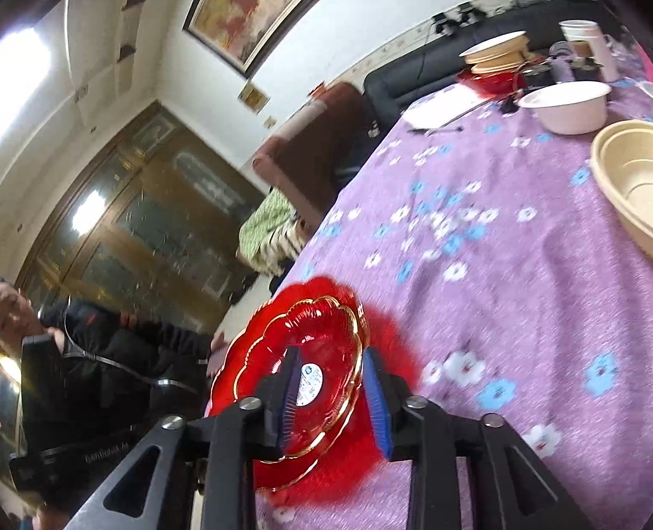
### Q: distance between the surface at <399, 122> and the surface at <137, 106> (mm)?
3576 mm

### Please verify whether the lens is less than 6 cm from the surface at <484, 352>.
no

